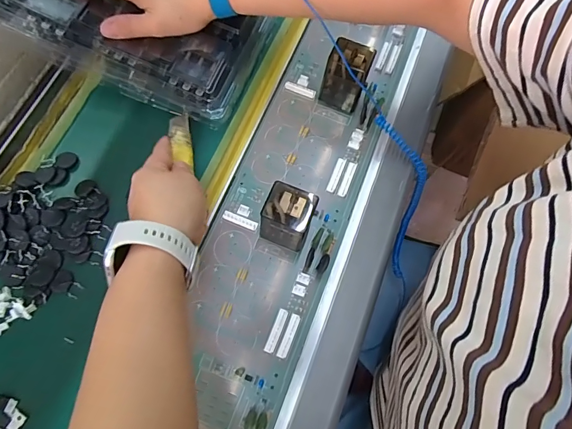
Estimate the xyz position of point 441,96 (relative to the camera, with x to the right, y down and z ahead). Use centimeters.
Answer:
(20.6, -15.6, 51.9)

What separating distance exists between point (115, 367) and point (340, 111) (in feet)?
1.068

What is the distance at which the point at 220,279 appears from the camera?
36.9 centimetres

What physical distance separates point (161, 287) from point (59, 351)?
15.2cm

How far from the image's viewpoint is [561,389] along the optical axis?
0.575 ft

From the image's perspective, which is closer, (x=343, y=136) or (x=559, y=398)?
(x=559, y=398)

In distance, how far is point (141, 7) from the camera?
1.191 ft

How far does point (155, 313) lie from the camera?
253 millimetres

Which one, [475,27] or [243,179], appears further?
[243,179]

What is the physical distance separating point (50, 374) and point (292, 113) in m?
0.334

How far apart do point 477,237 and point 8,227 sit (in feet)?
1.301

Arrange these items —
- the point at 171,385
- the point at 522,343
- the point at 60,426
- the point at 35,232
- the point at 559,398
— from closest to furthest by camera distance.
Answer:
the point at 559,398, the point at 522,343, the point at 171,385, the point at 60,426, the point at 35,232

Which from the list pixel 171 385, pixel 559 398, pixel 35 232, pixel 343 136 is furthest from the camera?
pixel 343 136

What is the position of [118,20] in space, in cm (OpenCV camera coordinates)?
(-15.5, -17.9, 36.0)

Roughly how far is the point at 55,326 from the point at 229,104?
0.851 ft

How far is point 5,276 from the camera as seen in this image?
35.1 centimetres

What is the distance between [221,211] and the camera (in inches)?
15.19

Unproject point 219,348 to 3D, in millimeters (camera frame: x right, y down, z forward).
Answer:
(-60, 121, 351)

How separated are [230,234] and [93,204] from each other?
132 millimetres

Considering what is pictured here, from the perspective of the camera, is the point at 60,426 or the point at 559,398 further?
the point at 60,426

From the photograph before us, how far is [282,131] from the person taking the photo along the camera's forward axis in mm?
421

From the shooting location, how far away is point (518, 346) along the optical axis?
204mm

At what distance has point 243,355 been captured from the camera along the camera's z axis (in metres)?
0.351
